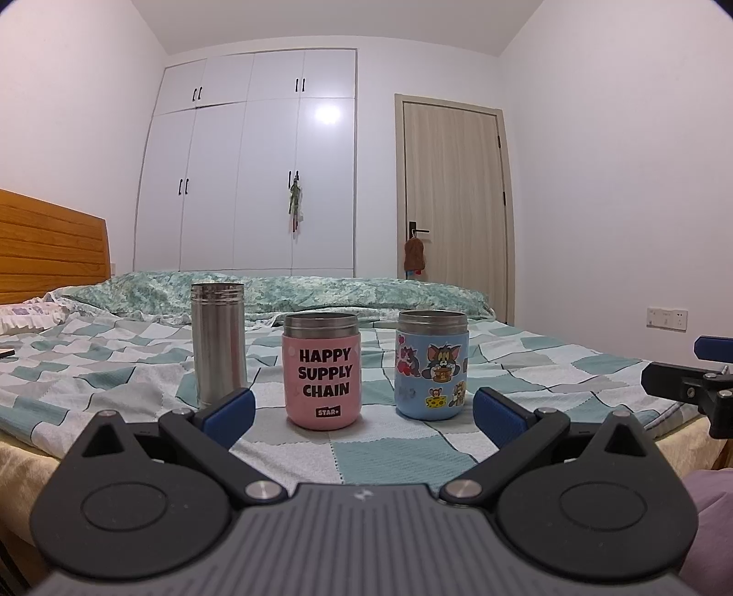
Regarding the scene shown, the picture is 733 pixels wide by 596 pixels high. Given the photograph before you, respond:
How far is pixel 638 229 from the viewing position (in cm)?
125.1

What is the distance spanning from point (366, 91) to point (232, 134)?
3.571ft

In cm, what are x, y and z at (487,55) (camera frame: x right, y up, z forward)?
(114.2, 229.1, 238.1)

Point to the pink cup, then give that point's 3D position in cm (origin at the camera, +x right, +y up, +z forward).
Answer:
[322,372], at (-3.9, -6.3, 32.0)

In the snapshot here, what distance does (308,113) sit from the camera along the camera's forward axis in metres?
2.29

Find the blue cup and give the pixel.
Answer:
(432, 365)

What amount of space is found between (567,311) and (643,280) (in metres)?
0.68

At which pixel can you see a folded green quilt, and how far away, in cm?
(284, 294), 121.0 cm

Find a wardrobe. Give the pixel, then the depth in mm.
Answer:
(257, 170), 2282 mm

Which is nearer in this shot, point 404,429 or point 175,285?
point 404,429

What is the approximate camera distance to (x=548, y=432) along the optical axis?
0.08 meters

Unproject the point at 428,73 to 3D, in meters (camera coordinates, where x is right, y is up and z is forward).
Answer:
(0.539, 1.928, 2.350)

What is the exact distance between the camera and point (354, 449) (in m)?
0.28

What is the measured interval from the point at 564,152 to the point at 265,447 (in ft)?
7.63

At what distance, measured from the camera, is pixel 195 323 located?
1.124 feet

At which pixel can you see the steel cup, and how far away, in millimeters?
(218,342), 343 millimeters

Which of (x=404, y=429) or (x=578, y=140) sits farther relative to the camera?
(x=578, y=140)

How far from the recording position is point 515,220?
2484mm

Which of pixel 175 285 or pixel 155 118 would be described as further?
pixel 155 118

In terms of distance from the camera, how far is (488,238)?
2470 mm

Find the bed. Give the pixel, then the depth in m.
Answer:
[390,459], 0.257 m

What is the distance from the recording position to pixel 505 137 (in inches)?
95.99

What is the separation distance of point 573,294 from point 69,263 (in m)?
2.97
